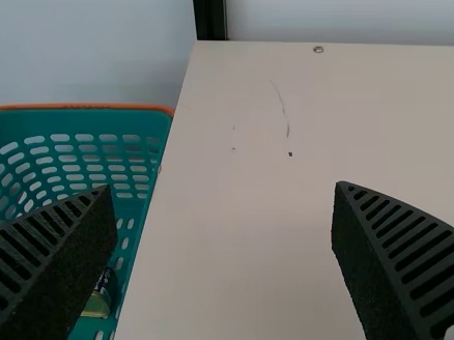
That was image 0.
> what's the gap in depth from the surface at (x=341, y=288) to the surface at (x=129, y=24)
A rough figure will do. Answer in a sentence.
The gap is 32 cm.
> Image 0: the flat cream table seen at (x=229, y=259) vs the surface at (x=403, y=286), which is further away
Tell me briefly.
Probably the flat cream table seen at (x=229, y=259).
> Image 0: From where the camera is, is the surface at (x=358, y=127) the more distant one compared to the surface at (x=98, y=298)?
no
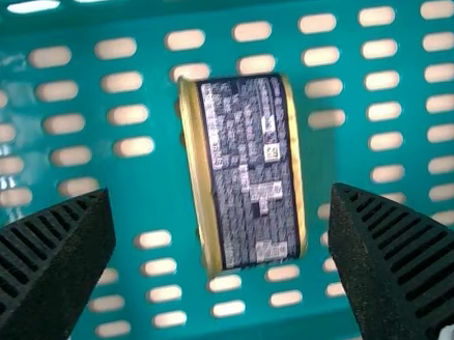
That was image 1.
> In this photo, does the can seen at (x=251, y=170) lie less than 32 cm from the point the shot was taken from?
yes
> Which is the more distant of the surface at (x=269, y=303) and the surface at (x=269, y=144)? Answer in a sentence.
The farther one is the surface at (x=269, y=303).
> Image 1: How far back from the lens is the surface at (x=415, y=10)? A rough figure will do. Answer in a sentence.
The camera is 23 cm from the surface at (x=415, y=10).
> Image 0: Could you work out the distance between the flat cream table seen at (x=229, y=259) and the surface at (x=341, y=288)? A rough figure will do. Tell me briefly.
Somewhere around 9 cm.
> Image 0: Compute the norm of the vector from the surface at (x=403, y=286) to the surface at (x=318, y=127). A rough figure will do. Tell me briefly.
36 cm
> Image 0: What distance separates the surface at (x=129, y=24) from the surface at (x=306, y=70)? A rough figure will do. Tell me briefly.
28 cm or so.
